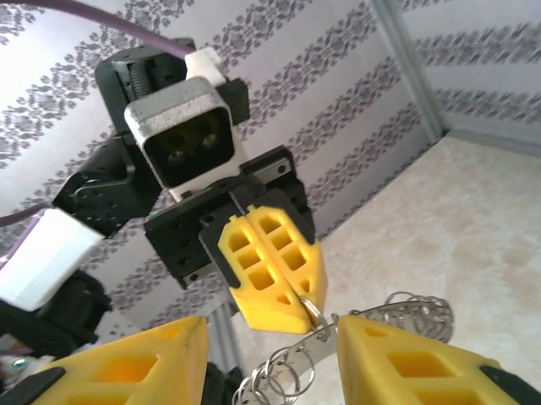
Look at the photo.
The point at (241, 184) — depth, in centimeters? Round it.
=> Its depth is about 19 centimeters.
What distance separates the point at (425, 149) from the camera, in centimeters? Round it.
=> The point at (425, 149) sits about 91 centimeters away.
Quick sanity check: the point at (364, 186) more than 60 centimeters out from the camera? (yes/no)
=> Yes.
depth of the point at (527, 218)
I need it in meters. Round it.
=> The camera is 0.55 meters from the point at (527, 218).
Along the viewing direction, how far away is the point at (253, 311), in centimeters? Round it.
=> About 16 centimeters from the camera.
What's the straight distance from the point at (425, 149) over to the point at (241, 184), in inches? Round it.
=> approx 34 inches
